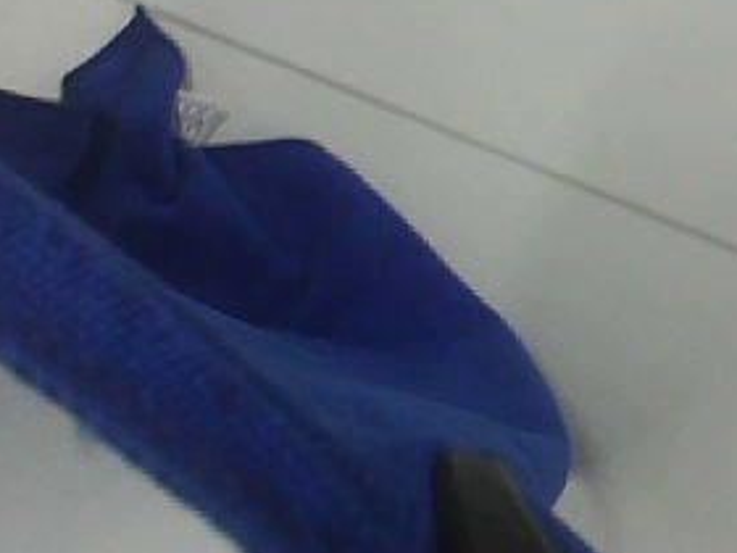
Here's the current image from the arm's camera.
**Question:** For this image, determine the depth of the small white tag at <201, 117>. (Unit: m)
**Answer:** Looks like 0.63 metres.

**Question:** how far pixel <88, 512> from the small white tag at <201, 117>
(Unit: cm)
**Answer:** ~19 centimetres

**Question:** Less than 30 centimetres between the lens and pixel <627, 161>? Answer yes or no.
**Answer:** No.

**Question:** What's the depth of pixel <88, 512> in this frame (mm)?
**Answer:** About 552 millimetres.

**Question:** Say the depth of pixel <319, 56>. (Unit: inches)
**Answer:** The depth is 25 inches.

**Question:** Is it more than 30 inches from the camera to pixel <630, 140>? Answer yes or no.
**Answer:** No.

